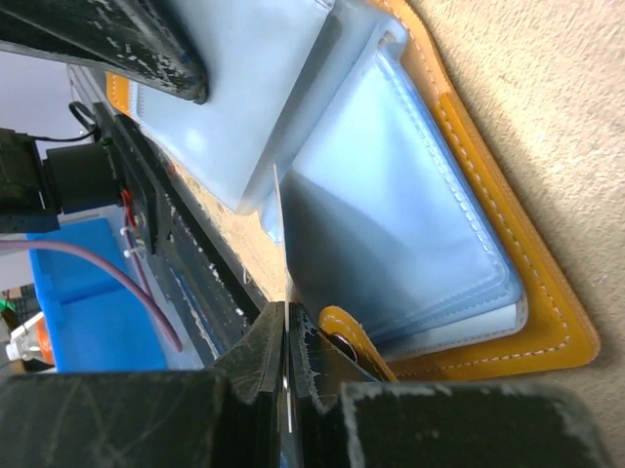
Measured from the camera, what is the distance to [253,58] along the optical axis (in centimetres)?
11.5

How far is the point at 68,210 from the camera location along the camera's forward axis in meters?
0.380

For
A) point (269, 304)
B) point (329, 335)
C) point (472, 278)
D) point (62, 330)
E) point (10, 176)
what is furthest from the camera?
point (62, 330)

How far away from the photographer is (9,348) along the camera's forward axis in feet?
2.436

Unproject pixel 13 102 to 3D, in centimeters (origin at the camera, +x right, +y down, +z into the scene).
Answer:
(-42.1, -18.5, 57.3)

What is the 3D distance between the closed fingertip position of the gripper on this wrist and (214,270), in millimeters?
128

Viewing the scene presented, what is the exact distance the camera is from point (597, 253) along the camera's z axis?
0.252 ft

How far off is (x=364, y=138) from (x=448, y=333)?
0.165 ft

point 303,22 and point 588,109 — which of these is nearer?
point 588,109

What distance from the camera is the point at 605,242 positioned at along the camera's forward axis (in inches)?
2.96

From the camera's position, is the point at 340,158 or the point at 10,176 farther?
the point at 10,176

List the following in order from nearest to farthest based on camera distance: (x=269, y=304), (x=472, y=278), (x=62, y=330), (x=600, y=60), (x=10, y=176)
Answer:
(x=600, y=60) → (x=472, y=278) → (x=269, y=304) → (x=10, y=176) → (x=62, y=330)

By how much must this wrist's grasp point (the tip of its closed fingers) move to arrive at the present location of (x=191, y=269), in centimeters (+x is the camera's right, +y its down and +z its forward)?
(-8.0, -0.2, 15.9)

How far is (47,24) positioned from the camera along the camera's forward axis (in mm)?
118

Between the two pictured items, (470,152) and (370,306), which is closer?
(470,152)

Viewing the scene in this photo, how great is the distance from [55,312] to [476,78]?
22.00 inches

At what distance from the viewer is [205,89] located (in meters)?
0.132

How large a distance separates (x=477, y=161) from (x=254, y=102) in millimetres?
67

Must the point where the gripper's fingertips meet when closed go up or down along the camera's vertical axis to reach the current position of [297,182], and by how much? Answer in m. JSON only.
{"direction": "up", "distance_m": 0.044}

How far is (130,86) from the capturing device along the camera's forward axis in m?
0.153

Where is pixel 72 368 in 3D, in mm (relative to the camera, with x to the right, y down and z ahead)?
(-274, 153, 466)

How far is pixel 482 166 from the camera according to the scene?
83 mm

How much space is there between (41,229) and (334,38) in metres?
0.371

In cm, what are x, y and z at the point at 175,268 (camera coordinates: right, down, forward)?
(-11.3, 2.8, 34.2)

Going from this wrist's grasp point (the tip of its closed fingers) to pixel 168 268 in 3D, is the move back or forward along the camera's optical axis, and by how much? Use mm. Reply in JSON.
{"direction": "forward", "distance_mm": 204}

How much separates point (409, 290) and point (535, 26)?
0.198ft
